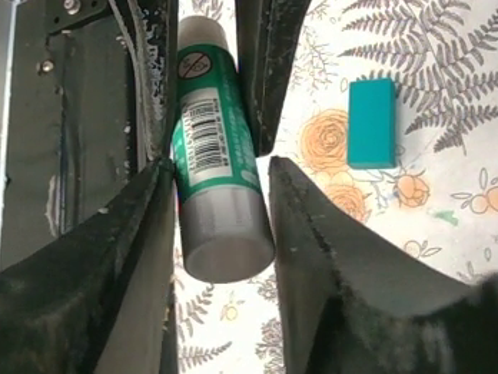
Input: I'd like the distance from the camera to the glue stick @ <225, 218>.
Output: 12.6 cm
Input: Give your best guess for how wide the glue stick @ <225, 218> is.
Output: 1.8 cm
